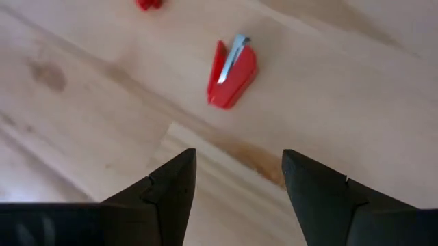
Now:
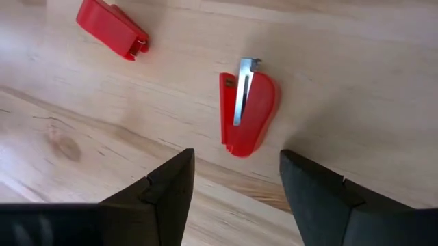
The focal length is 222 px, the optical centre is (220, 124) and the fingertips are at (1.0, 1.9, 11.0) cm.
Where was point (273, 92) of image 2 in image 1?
[254, 64]
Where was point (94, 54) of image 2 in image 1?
out of view
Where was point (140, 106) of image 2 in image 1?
[138, 51]
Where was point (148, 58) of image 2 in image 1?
[159, 14]
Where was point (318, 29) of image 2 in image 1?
[294, 30]
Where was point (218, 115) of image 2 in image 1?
[209, 71]
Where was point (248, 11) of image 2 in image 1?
[253, 4]
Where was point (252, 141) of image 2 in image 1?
[229, 98]
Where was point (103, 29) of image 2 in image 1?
out of view
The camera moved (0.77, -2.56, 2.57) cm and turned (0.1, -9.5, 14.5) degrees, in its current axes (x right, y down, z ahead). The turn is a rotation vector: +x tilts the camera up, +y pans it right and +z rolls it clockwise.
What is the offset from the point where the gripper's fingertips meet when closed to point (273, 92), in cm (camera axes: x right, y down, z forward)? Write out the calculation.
In image 1: (254, 64)
Lens distortion: small
With the camera's turn undone = (254, 64) rotated by (-0.1, 9.5, -14.5) degrees = (276, 51)
Shift in y = 51 - 92 = -41 px
Pixels from centre = 51 - 124 = -73 px
Depth = (focal length × move down - pixels from centre × move ahead) / shift = (222 × (-2.56) - (-73) × 2.57) / (-41) = (-568.32 - (-187.61)) / (-41) = -380.71 / (-41) = 9.3 cm
Right of the camera = (x - centre x) × depth / focal length = (273 - 220) × 9.3 / 222 = 2.2 cm
Down from the camera = (y - centre y) × depth / focal length = (92 - 124) × 9.3 / 222 = -1.3 cm
From the fingertips = (right, down, depth) - fingertips = (2.2, -1.3, 9.3) - (1.0, 1.9, 11.0) = (1.2, -3.2, -1.7) cm
Would the fingertips close on that exact spot? no
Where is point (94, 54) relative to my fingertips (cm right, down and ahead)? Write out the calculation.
In image 1: out of view, so can't triangulate
Depth ≈ 14.2 cm
Right of the camera = (x - centre x) × depth / focal length = (94 - 220) × 14.2 / 222 = -8.1 cm
Down from the camera = (y - centre y) × depth / focal length = (54 - 124) × 14.2 / 222 = -4.5 cm
From the fingertips = (right, down, depth) - fingertips = (-8.1, -4.5, 14.2) - (1.0, 1.9, 11.0) = (-9.1, -6.4, 3.2) cm
Would the fingertips close on that exact spot? no
